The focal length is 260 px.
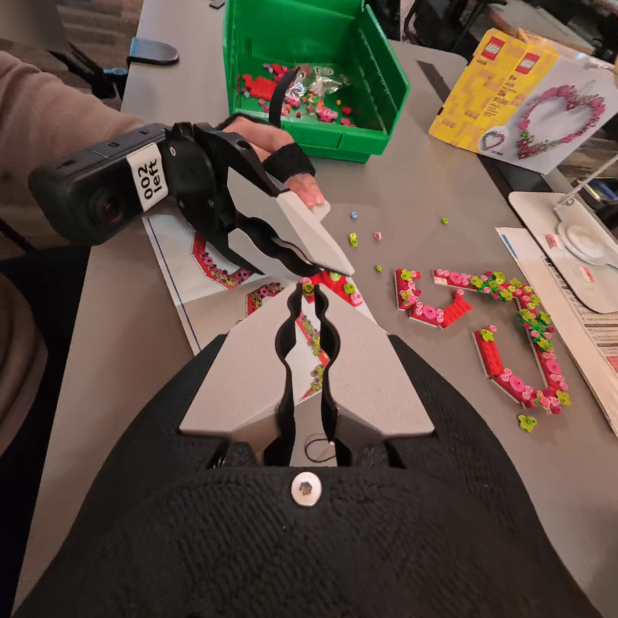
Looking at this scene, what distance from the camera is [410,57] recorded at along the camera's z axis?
0.617m

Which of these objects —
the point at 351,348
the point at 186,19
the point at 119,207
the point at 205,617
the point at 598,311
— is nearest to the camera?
the point at 205,617

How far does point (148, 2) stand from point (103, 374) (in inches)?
27.08

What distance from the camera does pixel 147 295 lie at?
0.235 metres

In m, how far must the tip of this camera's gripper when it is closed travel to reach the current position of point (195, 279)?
0.146

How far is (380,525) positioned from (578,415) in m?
0.358

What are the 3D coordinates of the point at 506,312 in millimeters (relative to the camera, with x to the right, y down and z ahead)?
(240, 4, 315)

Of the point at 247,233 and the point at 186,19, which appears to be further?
the point at 186,19

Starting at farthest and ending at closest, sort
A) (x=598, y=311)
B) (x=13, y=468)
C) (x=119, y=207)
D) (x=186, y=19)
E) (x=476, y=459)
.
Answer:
(x=186, y=19) > (x=598, y=311) > (x=13, y=468) > (x=119, y=207) > (x=476, y=459)

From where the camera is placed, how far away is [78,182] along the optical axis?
13.9 centimetres

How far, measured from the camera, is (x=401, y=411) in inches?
2.70

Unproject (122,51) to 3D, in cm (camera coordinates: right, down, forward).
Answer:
(-121.8, -168.4, 169.3)

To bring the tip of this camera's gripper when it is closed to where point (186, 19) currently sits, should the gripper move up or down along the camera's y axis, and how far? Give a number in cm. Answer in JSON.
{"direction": "up", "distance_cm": 52.0}

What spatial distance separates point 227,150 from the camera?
15.7 cm

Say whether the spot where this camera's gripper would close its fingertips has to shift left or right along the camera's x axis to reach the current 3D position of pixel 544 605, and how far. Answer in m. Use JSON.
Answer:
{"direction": "right", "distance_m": 0.034}

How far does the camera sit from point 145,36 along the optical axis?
0.422 metres

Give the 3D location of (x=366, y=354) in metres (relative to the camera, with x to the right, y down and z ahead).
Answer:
(0.019, 0.015, 0.087)

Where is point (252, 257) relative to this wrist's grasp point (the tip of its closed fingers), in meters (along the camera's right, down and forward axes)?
(-0.044, -0.026, 0.047)

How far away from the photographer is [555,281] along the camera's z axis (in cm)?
35.6

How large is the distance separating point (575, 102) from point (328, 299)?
57.1 centimetres

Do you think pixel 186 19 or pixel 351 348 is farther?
pixel 186 19

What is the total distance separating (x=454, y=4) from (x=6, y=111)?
8.512 ft

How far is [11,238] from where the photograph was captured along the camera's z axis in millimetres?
812

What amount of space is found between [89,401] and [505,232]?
524 millimetres

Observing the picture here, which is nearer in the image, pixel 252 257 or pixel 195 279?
pixel 252 257

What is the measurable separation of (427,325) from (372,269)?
8.8 cm

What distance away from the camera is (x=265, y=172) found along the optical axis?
15.7 cm
